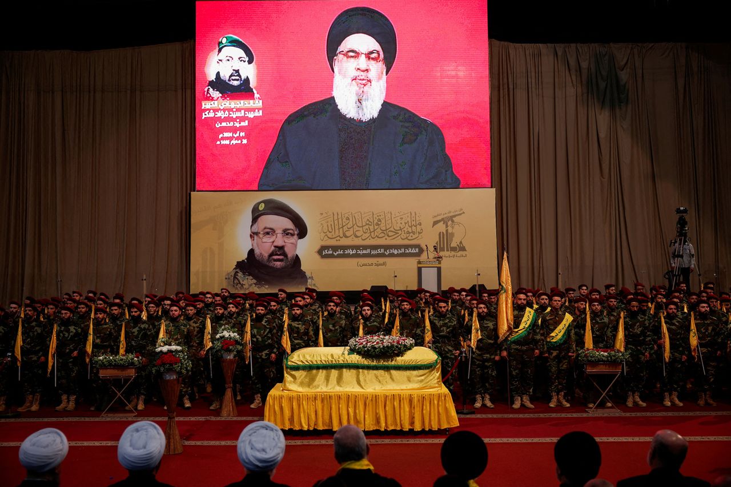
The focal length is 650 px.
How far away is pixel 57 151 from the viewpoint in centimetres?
1764

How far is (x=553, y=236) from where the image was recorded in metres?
17.3

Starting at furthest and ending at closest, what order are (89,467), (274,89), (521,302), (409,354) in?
(274,89)
(521,302)
(409,354)
(89,467)

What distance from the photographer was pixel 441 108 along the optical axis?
648 inches

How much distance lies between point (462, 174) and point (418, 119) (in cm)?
182

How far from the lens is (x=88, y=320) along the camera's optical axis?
1055cm

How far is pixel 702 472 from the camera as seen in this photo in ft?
20.2

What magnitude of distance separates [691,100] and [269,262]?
12.1 metres

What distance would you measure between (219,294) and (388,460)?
24.9 ft

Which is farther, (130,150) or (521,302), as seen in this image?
(130,150)

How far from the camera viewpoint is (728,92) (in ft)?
57.8

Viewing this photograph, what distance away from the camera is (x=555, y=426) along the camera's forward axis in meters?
8.28

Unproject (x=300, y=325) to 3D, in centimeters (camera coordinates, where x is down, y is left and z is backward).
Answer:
(130, 102, -1020)

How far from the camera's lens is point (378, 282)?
15.6 meters

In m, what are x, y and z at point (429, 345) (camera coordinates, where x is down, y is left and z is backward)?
(1.49, -0.93, -9.47)

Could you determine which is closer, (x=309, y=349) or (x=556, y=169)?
(x=309, y=349)

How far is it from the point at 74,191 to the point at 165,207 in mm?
2519

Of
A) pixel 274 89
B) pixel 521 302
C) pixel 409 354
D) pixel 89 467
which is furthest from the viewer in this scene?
pixel 274 89

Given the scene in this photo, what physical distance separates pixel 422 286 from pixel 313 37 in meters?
6.99

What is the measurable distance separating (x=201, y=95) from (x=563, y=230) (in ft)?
33.3

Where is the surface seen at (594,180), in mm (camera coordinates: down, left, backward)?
(-1704, -6164, -17375)

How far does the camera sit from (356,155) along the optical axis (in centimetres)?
1653
